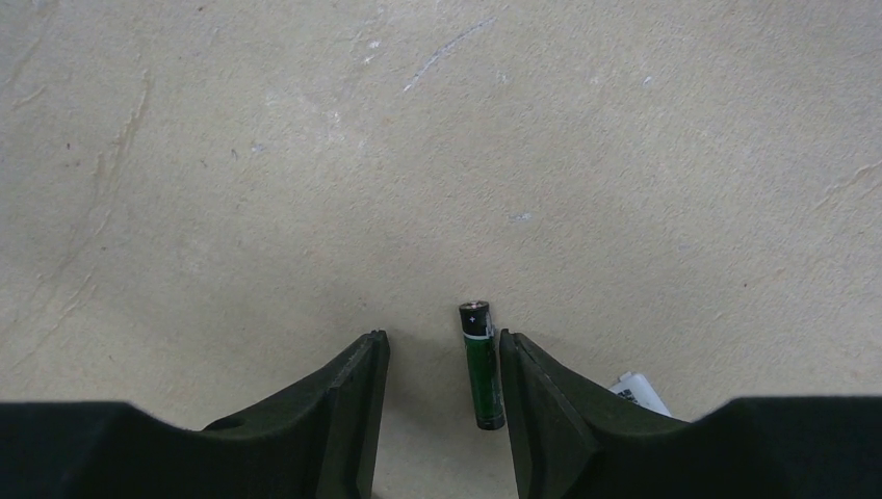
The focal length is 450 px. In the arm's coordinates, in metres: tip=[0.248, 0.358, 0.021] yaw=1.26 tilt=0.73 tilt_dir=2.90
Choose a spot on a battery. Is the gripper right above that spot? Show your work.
Battery: pixel (478, 332)
Going straight down, the gripper lands at: (445, 329)
Gap right in the picture: about 0.011 m
Gap up in the picture: about 0.001 m
Picture right, in the arm's axes = (cos(yaw), sin(yaw)) = (cos(1.26), sin(1.26)) = (0.306, 0.952)
Picture up, in the arm's axes = (-sin(yaw), cos(yaw)) = (-0.952, 0.306)
Move = gap right * picture right + gap up * picture up = 0.011 * (0.306, 0.952) + 0.001 * (-0.952, 0.306) = (0.002, 0.011) m
New position = tip + move = (0.248, 0.358) + (0.002, 0.011) = (0.250, 0.369) m
Distance to move = sqrt(0.002^2 + 0.011^2) = 0.011 m
Lined up (within 0.02 m)? 0.011 < 0.02, so yes
